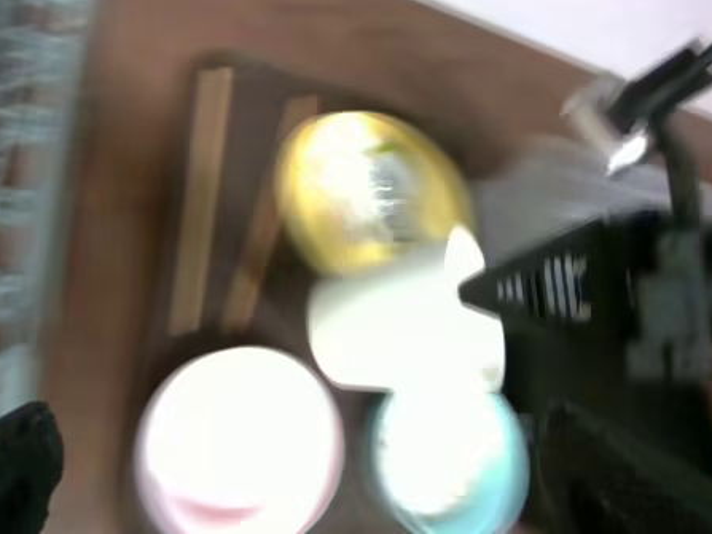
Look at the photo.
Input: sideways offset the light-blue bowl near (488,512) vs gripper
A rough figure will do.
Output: Best guess: 0.14 m right.
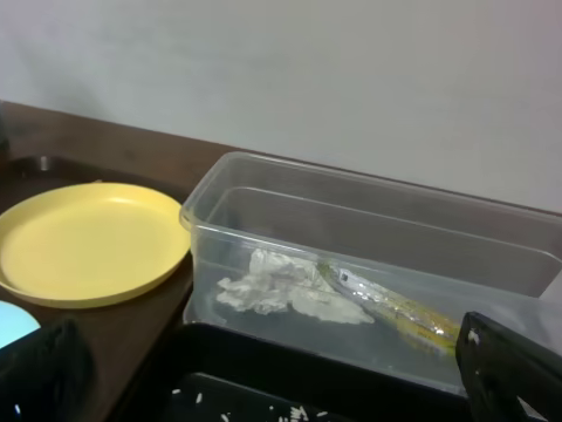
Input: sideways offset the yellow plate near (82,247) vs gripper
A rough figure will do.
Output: Best guess: 0.17 m left.
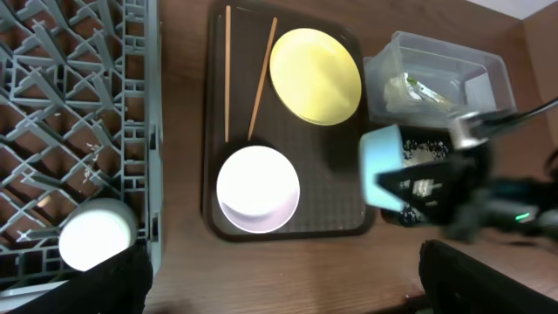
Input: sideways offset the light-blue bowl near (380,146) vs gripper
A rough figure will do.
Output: Best guess: 0.12 m right.
